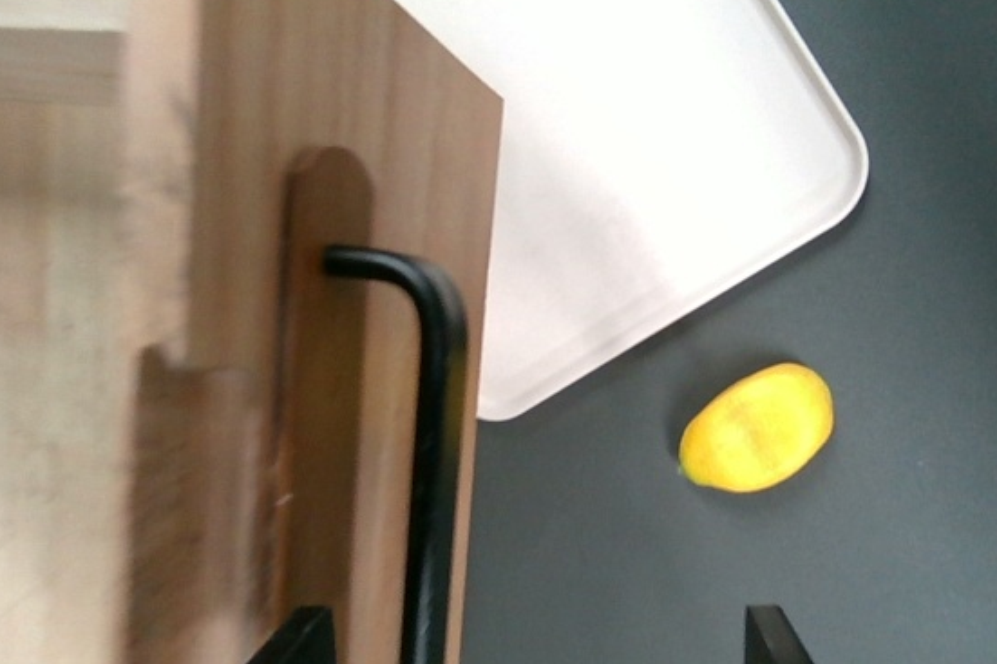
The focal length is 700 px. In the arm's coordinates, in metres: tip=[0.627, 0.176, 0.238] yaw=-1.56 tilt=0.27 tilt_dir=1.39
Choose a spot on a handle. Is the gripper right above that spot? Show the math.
Handle: at (433, 541)
Going straight down, the gripper lands at: (681, 435)
Offset right in the image: about -0.015 m
Offset up in the image: about 0.022 m, ignoring height (the point only appears below the landing spot because of the viewpoint)
Image right, in the arm's axes = (cos(yaw), sin(yaw)) = (cos(-1.56), sin(-1.56)) = (0.011, -1.000)
Image up, in the arm's axes = (-sin(yaw), cos(yaw)) = (1.000, 0.011)
Move = offset right * image right + offset up * image up = -0.015 * (0.011, -1.000) + 0.022 * (1.000, 0.011) = (0.022, 0.015) m
Goal = tip + move = (0.627, 0.176) + (0.022, 0.015) = (0.649, 0.191) m
Distance to move = sqrt(0.022^2 + 0.015^2) = 0.027 m
Lined up (within 0.02 m)? 0.027 >= 0.02, so no
